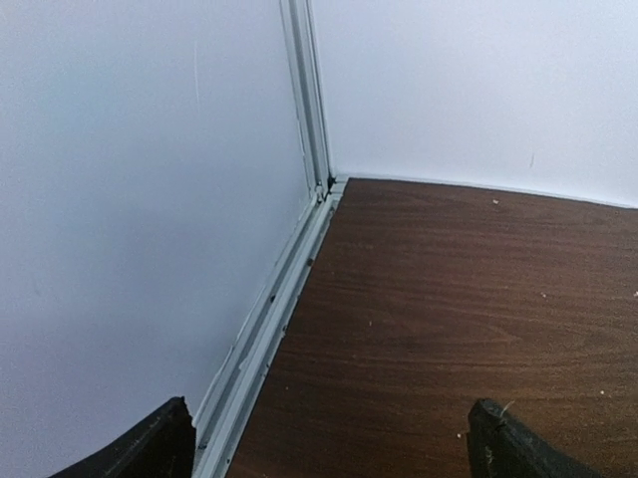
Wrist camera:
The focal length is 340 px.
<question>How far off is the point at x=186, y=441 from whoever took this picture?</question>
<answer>I'd estimate 89 mm.</answer>
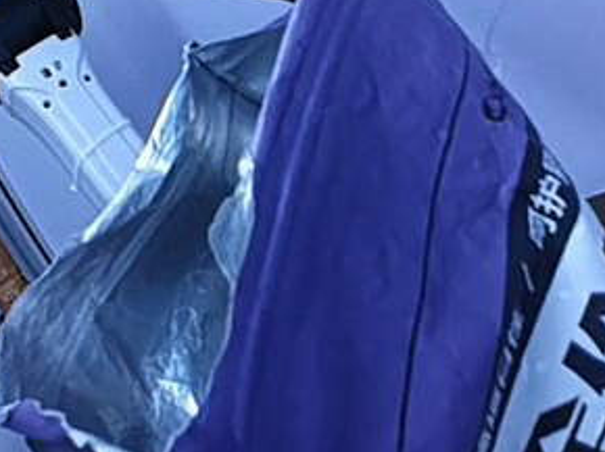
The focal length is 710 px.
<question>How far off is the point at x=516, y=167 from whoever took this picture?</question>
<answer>I'd estimate 158 mm.</answer>
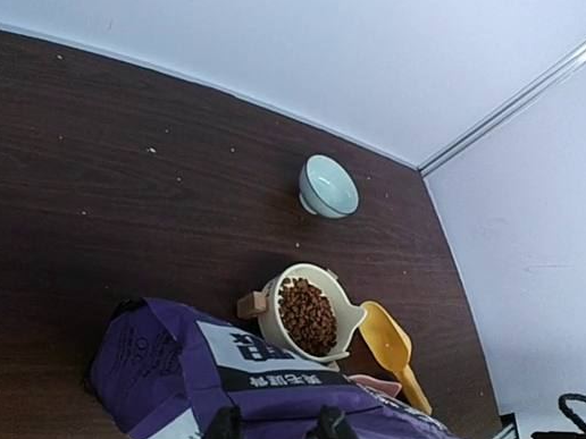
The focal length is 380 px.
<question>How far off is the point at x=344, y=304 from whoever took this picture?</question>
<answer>I'd estimate 500 mm.</answer>
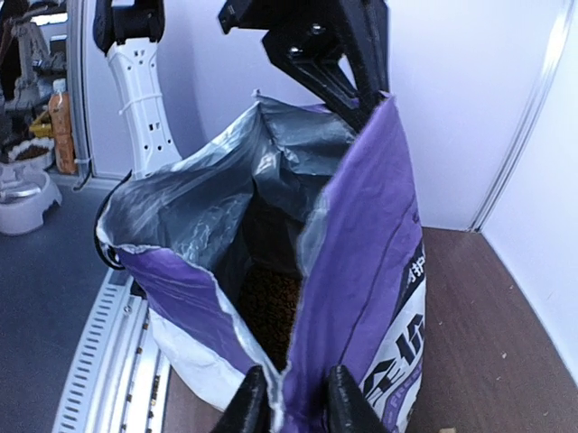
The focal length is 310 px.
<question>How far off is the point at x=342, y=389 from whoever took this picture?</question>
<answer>I'd estimate 71 mm.</answer>
